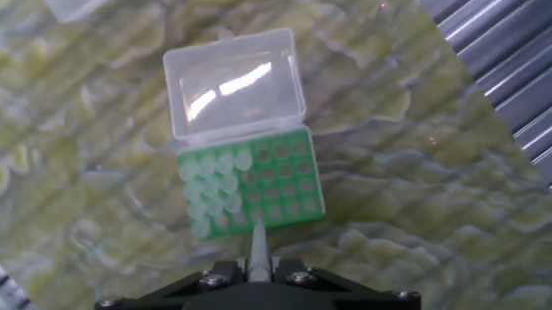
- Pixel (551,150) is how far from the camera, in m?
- 0.547 m
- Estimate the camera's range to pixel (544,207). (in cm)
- 55.7 cm
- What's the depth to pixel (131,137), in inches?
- 21.7 in
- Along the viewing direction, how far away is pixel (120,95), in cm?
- 54.2 cm
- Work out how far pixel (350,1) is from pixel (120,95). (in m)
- 0.293 m
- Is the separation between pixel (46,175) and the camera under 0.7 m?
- yes
